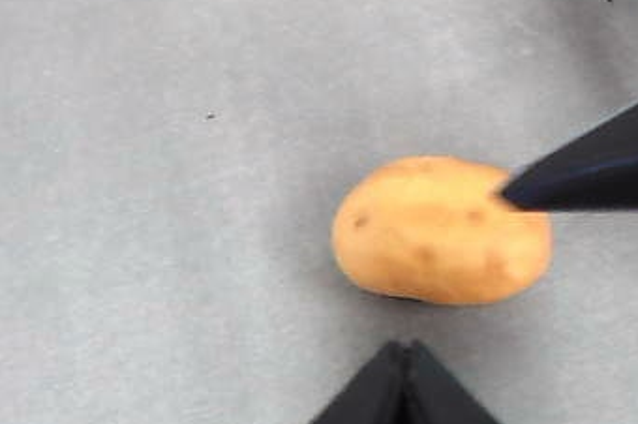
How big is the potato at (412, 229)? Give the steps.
Real size ≈ 8.7 cm
Edges: (333, 229), (550, 229)
Size in pixels = 550 - 333 = 217 px
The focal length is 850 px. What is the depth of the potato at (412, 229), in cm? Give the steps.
Distance from the camera = focal length · real size / size in pixels = 850 · 8.7 / 217 = 34.1 cm
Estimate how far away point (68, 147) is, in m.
0.44
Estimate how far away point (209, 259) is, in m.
0.41
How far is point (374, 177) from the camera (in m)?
0.34
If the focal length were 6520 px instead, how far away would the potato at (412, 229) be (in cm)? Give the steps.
Distance from the camera = focal length · real size / size in pixels = 6520 · 8.7 / 217 = 261.4 cm
